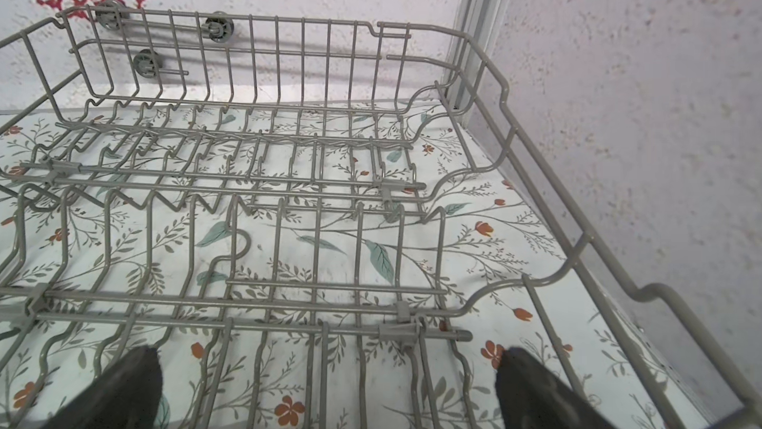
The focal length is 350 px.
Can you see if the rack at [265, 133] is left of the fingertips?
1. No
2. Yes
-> 2
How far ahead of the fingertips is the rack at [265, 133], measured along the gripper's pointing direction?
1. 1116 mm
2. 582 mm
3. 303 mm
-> 3
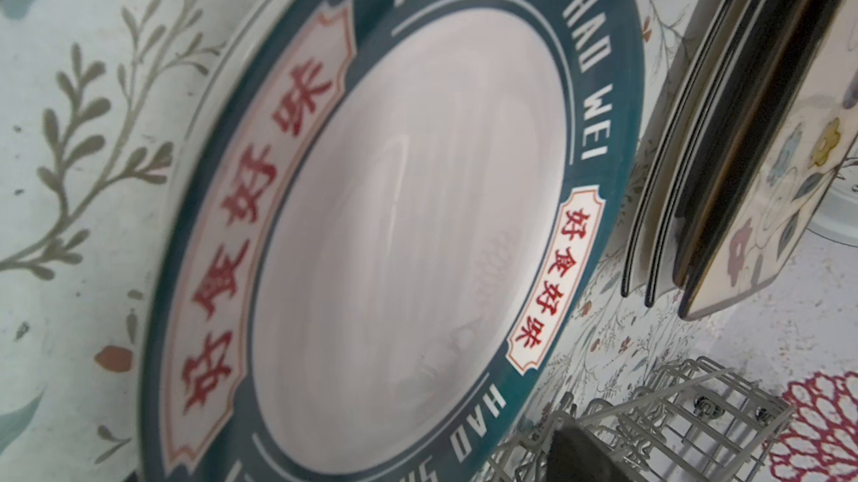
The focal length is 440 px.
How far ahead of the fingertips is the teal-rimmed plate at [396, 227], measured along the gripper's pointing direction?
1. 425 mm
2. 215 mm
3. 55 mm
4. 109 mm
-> 3
